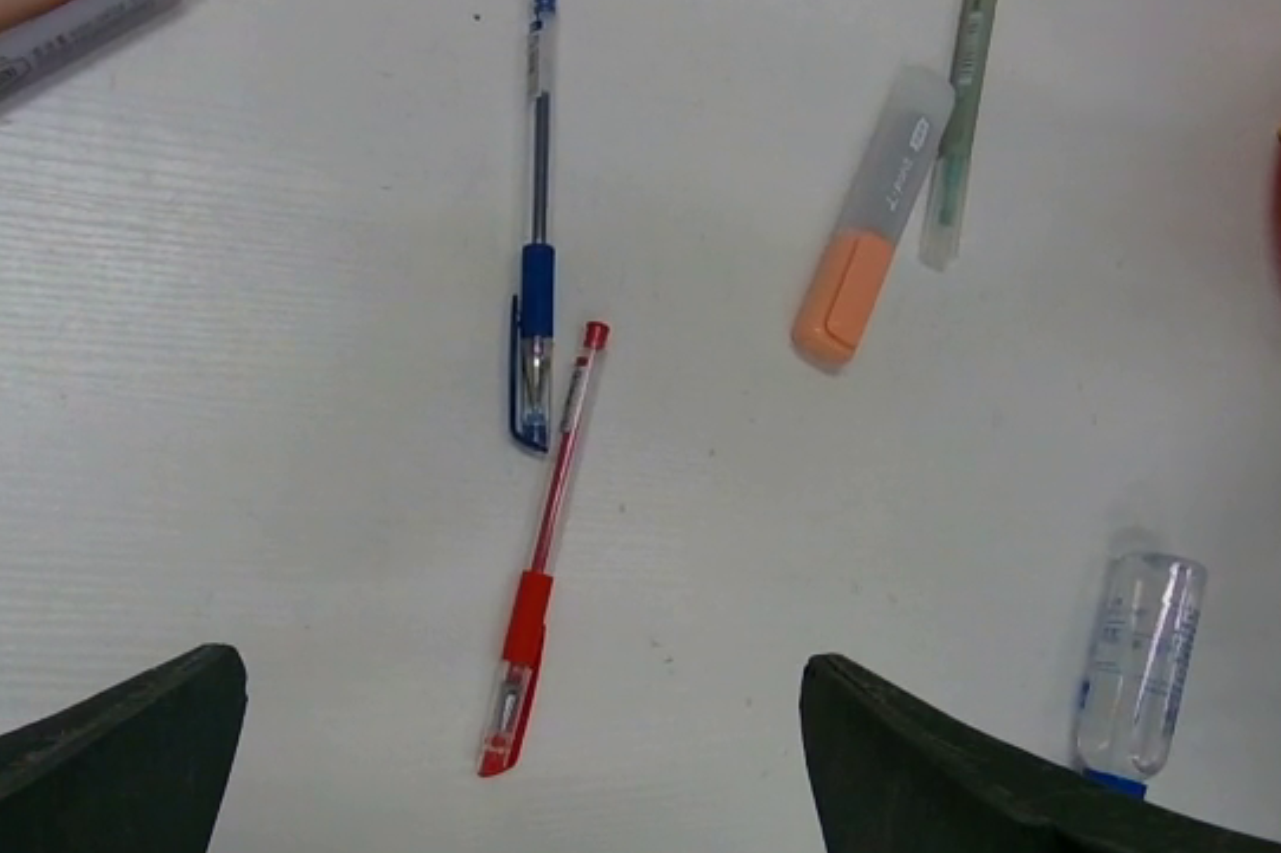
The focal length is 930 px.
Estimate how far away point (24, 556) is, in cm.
24.8
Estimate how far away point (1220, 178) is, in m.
0.404
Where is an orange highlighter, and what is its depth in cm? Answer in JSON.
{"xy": [835, 313], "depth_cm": 32.1}
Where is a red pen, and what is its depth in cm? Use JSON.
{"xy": [525, 624], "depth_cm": 29.2}
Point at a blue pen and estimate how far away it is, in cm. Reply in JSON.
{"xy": [537, 298], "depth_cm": 29.0}
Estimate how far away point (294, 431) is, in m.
0.272
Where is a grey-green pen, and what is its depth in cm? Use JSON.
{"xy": [967, 41], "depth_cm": 35.0}
